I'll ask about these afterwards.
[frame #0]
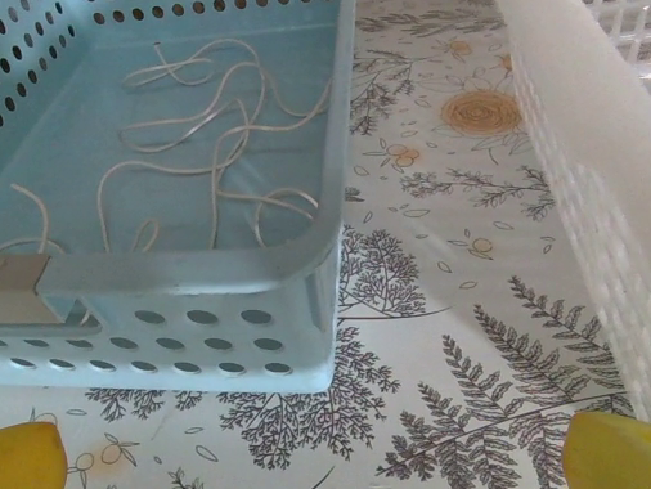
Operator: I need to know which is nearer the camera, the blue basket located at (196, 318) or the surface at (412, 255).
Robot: The blue basket located at (196, 318) sits closer.
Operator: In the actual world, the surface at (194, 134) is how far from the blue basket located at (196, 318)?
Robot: I get 173 mm.
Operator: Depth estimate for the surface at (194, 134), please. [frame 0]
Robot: Maybe 277 mm.
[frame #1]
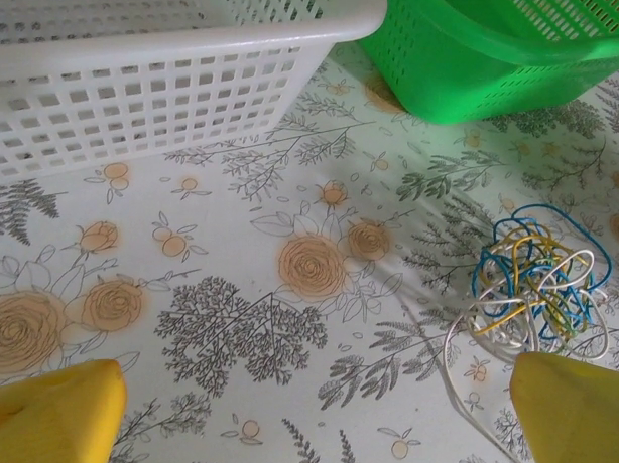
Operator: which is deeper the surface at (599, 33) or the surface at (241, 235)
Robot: The surface at (599, 33) lies farther out.
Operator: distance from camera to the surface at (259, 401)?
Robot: I'd say 186 mm.
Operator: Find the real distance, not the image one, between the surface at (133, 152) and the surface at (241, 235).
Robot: Just about 76 mm.
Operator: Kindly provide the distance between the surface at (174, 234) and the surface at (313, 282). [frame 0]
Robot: It's about 132 mm.
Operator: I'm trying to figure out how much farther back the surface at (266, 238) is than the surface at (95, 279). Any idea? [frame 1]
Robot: 33 mm behind.
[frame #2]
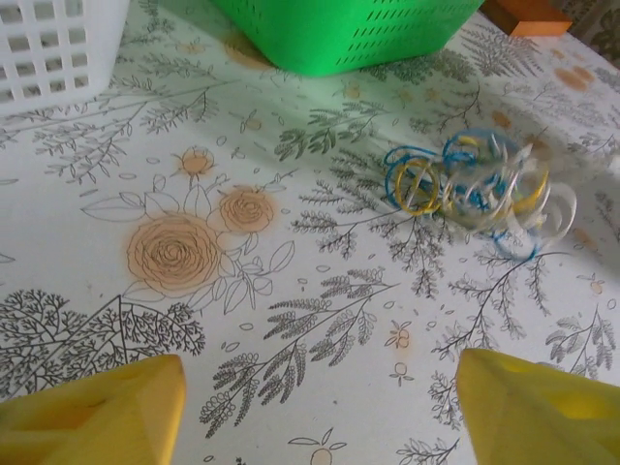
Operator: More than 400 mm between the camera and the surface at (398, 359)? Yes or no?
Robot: No.
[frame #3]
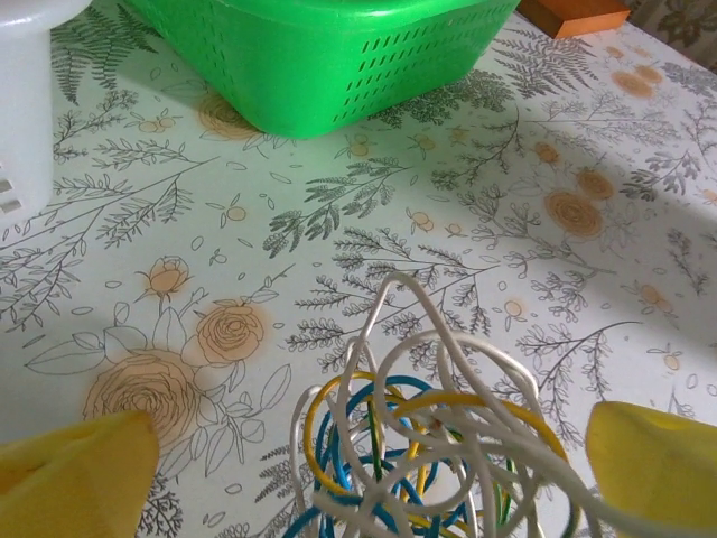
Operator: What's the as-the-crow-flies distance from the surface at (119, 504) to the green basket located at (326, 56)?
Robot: Approximately 184 mm.
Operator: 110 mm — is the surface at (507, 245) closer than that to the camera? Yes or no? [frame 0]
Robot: No.
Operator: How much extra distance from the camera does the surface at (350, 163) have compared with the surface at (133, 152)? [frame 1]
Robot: 54 mm farther.
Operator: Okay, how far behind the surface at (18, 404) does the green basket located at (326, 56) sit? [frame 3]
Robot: 44 mm.
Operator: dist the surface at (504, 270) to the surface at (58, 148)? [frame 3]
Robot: Close to 239 mm.
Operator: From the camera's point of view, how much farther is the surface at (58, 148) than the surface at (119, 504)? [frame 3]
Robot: 139 mm more distance.
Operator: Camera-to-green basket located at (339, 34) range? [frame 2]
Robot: 230 mm or so.
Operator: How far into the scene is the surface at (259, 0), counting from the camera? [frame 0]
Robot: Approximately 336 mm.
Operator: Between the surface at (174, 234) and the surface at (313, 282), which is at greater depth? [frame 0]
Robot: The surface at (174, 234) is further away.
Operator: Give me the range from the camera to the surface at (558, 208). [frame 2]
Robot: 270 mm or so.
